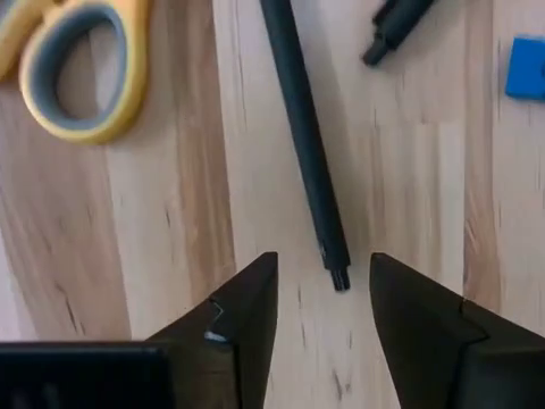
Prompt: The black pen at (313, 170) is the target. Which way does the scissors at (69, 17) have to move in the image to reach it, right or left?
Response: right

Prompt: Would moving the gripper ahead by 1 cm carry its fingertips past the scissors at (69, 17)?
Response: nope

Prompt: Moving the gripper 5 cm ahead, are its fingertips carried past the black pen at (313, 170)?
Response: yep

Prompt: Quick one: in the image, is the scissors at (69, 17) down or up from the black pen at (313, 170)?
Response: up

